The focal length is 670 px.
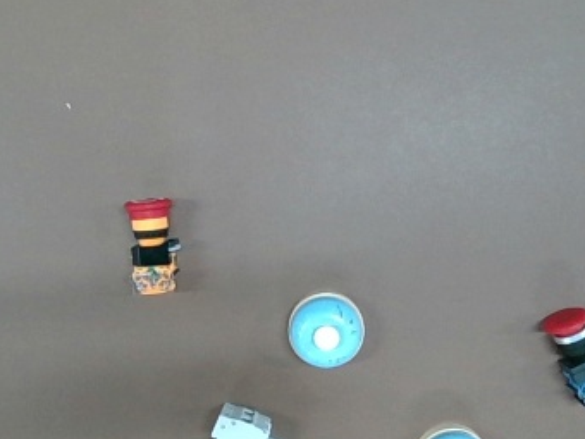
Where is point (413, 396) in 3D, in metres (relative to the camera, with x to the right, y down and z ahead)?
(0.104, 0.153, 0.565)

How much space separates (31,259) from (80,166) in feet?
0.299

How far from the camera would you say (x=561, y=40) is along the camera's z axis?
1.796 feet

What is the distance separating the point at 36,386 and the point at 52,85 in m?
0.260

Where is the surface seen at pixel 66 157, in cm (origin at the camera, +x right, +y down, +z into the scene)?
(-19.1, -5.2, 56.7)

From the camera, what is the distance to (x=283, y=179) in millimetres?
561

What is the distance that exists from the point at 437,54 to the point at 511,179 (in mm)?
119

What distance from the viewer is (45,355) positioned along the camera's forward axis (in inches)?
22.61

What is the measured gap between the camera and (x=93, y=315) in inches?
22.50

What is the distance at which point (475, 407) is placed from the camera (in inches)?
22.16

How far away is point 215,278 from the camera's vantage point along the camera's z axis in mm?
567

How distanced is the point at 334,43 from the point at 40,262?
0.310 metres

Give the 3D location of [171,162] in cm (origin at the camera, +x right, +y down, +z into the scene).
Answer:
(-10.2, -4.7, 56.4)

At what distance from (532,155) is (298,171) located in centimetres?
19.3

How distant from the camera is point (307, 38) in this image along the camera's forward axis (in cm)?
55.5

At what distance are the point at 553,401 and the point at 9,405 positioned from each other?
0.475 m

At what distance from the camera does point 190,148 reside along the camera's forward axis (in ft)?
1.846

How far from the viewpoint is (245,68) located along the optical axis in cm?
55.8
